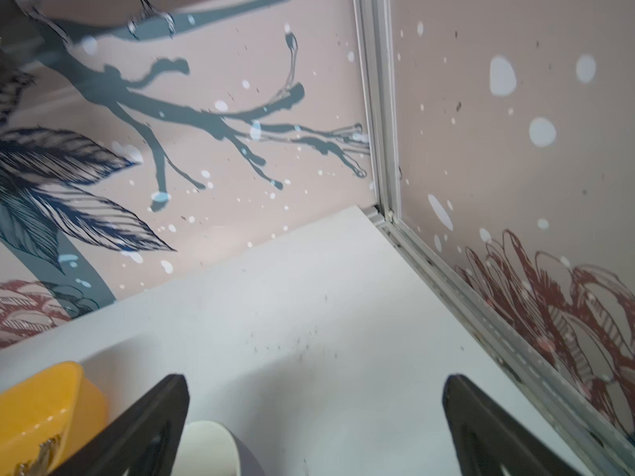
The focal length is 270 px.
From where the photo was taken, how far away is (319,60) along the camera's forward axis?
451 millimetres

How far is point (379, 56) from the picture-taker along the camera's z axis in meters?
0.426

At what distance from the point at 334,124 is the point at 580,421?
502 mm

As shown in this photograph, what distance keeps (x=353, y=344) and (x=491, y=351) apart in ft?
0.587

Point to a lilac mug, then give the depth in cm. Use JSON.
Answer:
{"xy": [208, 450], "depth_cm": 20.3}

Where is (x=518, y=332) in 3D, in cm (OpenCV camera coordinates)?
(26.6, 11.6, 35.9)

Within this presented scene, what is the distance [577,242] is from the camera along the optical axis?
0.254m

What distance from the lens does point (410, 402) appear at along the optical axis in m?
0.281

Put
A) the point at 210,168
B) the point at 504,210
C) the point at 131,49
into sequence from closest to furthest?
1. the point at 504,210
2. the point at 131,49
3. the point at 210,168

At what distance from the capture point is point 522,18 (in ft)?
0.740

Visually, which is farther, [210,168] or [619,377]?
[210,168]

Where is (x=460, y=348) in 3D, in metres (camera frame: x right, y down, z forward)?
(0.165, 0.119, 0.312)

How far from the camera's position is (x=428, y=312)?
0.352 m

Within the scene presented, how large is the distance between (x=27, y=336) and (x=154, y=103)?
48.4 cm

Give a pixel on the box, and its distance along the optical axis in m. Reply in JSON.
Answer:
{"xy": [7, 415], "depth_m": 0.330}

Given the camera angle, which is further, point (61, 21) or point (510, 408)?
point (61, 21)

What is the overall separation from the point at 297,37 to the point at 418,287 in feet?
1.340

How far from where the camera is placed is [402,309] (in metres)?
0.364

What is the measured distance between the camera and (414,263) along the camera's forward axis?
0.459m
